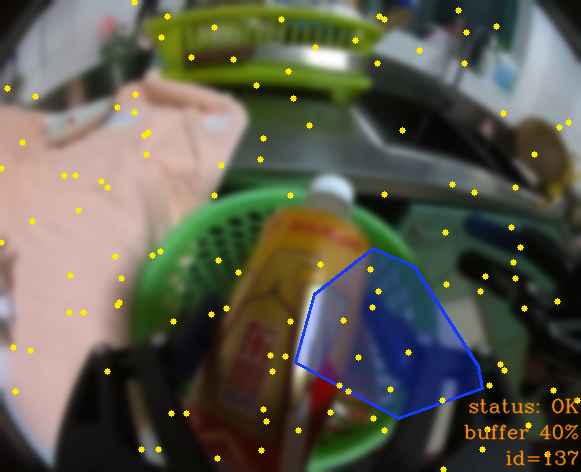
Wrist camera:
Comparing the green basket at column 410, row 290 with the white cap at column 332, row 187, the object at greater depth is the green basket.
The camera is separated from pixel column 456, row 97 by 516 mm.
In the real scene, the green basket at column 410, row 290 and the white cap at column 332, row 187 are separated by 148 mm, point to point.
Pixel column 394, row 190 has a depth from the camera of 260 mm.
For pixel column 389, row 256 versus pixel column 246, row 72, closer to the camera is pixel column 389, row 256.
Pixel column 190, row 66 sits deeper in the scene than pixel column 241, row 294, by 167 mm.
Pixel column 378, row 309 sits 96 mm from the camera.
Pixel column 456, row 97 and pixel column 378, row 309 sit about 864 mm from each other.
